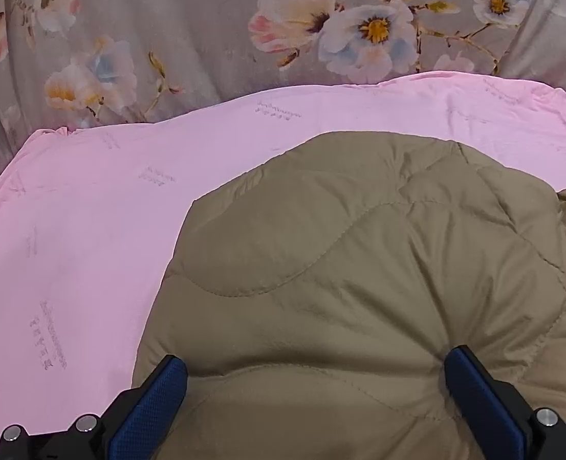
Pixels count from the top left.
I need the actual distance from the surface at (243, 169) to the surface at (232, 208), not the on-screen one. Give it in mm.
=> 253 millimetres
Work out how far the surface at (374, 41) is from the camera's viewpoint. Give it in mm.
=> 557 millimetres
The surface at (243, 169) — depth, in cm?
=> 40.4 centimetres
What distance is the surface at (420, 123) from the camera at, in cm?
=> 44.4 centimetres
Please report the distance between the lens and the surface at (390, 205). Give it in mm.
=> 129 millimetres
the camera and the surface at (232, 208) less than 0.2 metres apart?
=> yes
